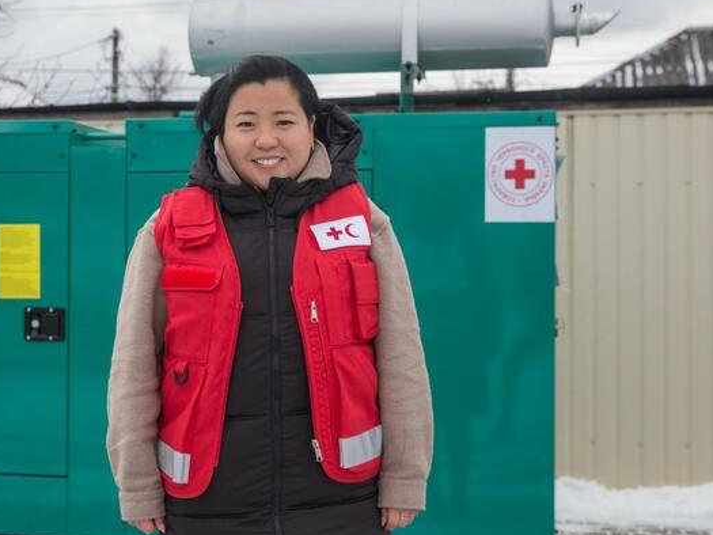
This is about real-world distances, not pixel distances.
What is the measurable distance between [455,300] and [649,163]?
2833mm

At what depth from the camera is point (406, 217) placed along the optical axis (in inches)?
158

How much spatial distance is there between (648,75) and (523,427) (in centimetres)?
1207

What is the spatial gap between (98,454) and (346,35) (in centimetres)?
209

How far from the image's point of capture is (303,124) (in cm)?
235

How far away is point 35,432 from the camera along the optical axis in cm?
413

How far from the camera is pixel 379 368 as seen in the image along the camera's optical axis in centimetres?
231

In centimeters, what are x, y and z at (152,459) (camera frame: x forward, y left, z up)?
(221, 46, -44)

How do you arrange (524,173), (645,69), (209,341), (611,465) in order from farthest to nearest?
(645,69) → (611,465) → (524,173) → (209,341)

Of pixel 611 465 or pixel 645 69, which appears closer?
pixel 611 465

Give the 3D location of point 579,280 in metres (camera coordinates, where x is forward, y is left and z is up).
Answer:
(6.41, -1.44, -0.08)

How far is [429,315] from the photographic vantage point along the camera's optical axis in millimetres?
4029

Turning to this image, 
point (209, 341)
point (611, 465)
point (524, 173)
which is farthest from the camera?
point (611, 465)

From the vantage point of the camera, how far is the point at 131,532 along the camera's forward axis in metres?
4.15

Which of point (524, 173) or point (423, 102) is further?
point (423, 102)

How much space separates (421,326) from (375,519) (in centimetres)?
175

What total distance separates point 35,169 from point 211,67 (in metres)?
0.91

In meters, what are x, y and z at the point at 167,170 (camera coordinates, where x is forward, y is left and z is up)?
(4.07, 0.79, 0.41)

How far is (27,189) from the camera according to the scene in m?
4.12

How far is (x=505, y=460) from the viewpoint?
4.01 meters

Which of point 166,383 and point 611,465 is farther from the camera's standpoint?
point 611,465

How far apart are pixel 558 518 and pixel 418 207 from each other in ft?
9.68

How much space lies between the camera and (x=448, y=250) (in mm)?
3999
